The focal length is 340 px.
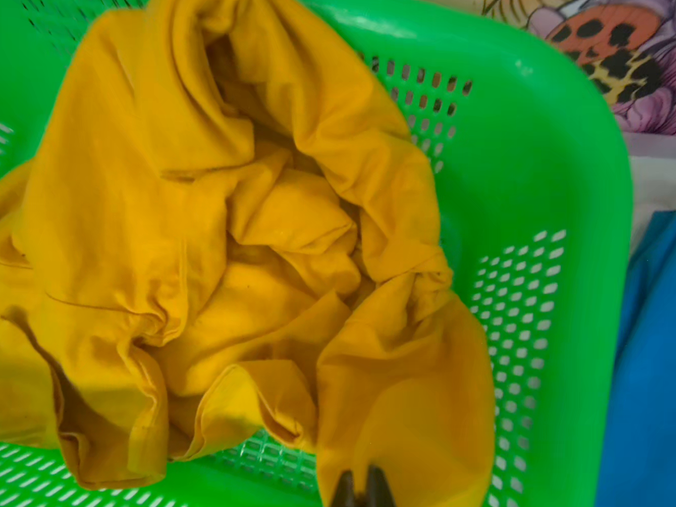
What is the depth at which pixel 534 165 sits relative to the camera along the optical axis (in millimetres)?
151

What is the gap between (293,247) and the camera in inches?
7.44

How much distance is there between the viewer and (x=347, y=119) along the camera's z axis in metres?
0.169

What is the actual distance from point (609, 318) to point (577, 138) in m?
0.067

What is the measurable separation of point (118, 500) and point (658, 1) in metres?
0.361

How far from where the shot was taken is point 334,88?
16.5cm

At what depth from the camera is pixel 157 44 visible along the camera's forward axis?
141 millimetres

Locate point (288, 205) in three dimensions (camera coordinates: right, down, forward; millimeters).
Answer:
(-25, -22, 184)

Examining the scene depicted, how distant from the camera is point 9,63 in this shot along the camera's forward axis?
8.97 inches

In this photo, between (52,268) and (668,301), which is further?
(52,268)

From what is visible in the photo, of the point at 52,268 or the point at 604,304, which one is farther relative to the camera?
the point at 52,268

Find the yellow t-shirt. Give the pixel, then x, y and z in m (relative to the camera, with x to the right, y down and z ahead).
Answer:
[198,233], at (-0.066, -0.008, 0.171)

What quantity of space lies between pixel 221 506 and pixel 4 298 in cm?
16.5

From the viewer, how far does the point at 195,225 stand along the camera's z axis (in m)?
0.171

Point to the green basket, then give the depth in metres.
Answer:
(569, 180), 0.136 metres

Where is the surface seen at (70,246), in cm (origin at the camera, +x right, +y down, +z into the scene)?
(-13.5, -0.2, 18.5)

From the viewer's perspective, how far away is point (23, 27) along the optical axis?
0.214 metres

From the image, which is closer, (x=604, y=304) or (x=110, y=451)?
(x=604, y=304)

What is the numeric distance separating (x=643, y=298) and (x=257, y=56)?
0.719 ft
